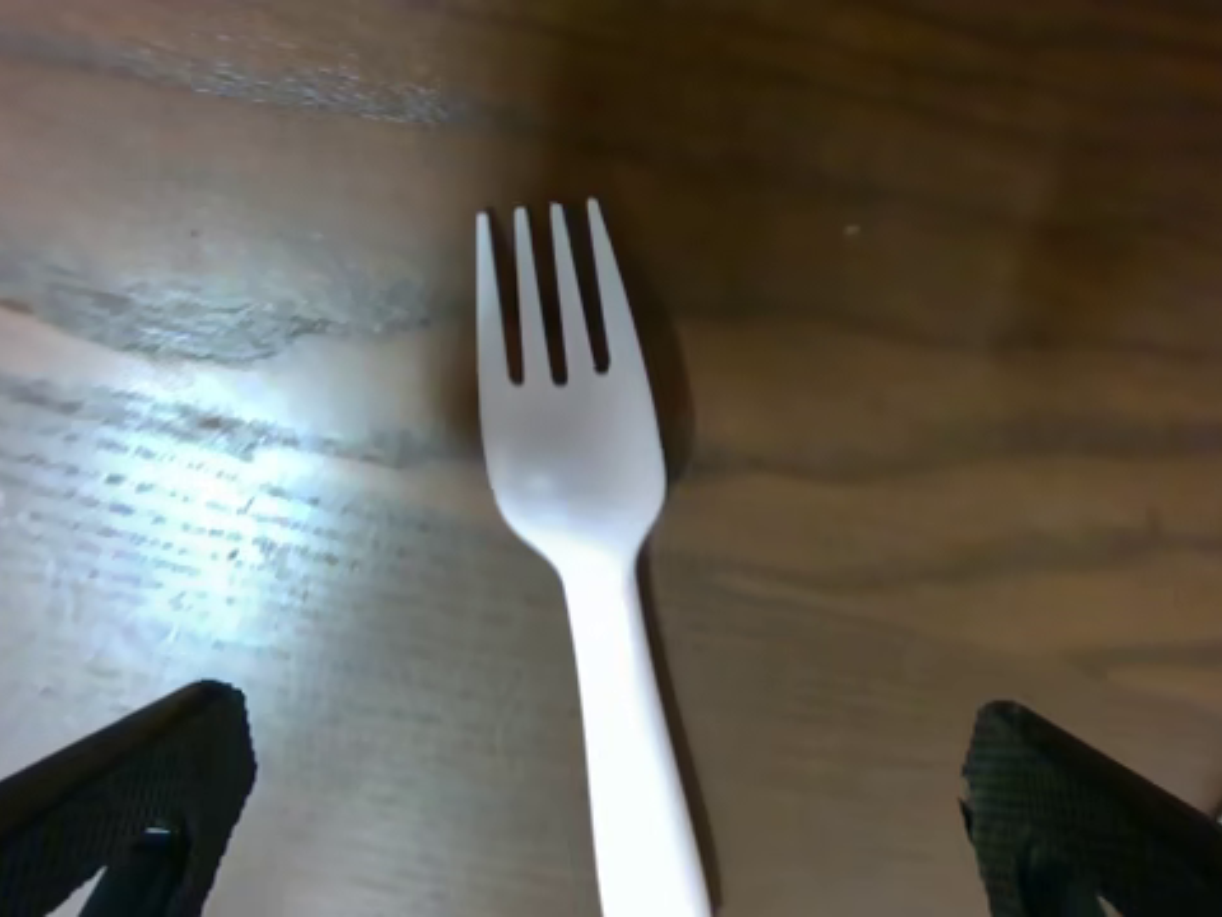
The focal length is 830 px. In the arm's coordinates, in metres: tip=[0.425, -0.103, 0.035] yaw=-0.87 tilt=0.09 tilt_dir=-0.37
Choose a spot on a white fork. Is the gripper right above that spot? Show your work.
White fork: at (571, 434)
Going straight down, the gripper lands at: (582, 569)
Gap right in the picture ≈ -0.002 m
Gap up in the picture ≈ 0.025 m
Picture right, in the arm's axes = (cos(yaw), sin(yaw)) = (cos(-0.87), sin(-0.87)) = (0.645, -0.764)
Picture up, in the arm's axes = (-sin(yaw), cos(yaw)) = (0.764, 0.645)
Move = gap right · picture right + gap up · picture up = -0.002 · (0.645, -0.764) + 0.025 · (0.764, 0.645) = (0.018, 0.018) m
Goal = tip + move = (0.425, -0.103) + (0.018, 0.018) = (0.443, -0.085) m
Distance to move = √(0.018² + 0.018²) = 0.025 m
Lined up (within 0.02 m)? 0.025 ≥ 0.02, so no
